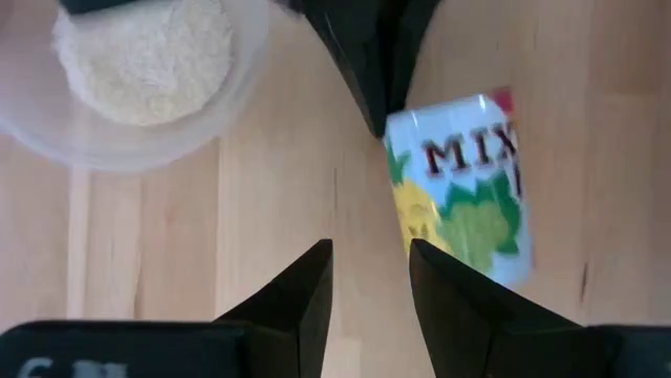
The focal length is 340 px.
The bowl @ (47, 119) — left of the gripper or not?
yes

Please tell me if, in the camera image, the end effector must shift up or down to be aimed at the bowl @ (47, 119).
Up, toward the bowl @ (47, 119).

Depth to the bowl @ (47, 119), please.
Depth: 0.21 meters.

